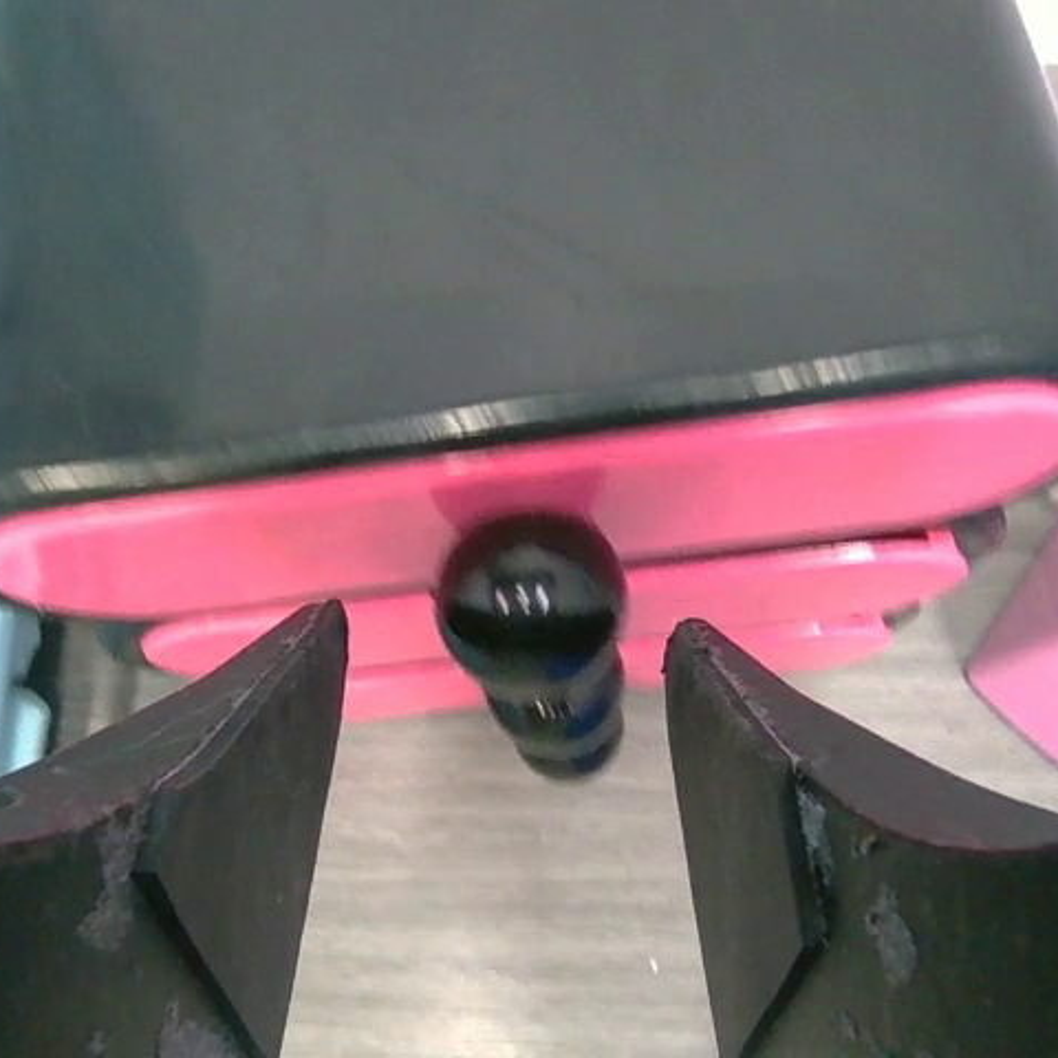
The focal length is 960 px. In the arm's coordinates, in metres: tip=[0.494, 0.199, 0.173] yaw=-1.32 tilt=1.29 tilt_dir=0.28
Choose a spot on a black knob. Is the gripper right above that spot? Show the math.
Black knob: at (527, 591)
Going straight down, the gripper lands at: (499, 639)
Gap right in the image ≈ 0.005 m
Gap up in the image ≈ 0.005 m
Image right, in the arm's axes = (cos(yaw), sin(yaw)) = (cos(-1.32), sin(-1.32)) = (0.248, -0.969)
Image up, in the arm's axes = (-sin(yaw), cos(yaw)) = (0.969, 0.248)
Move = gap right * image right + gap up * image up = 0.005 * (0.248, -0.969) + 0.005 * (0.969, 0.248) = (0.006, -0.004) m
Goal = tip + move = (0.494, 0.199) + (0.006, -0.004) = (0.500, 0.195) m
Distance to move = sqrt(0.006^2 + (-0.004)^2) = 0.007 m
Lined up (within 0.02 m)? 0.007 < 0.02, so yes
